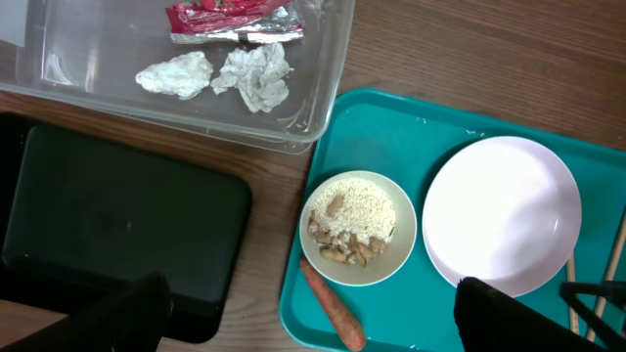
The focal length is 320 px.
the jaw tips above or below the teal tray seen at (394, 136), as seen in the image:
Below.
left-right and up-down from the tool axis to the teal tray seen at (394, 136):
9.2 centimetres to the right / 4.6 centimetres down.
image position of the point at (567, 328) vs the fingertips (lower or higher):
Lower.
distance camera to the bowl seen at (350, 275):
33.9 centimetres.
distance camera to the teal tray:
36.2 centimetres.
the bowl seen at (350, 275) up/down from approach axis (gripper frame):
17.1 centimetres down.
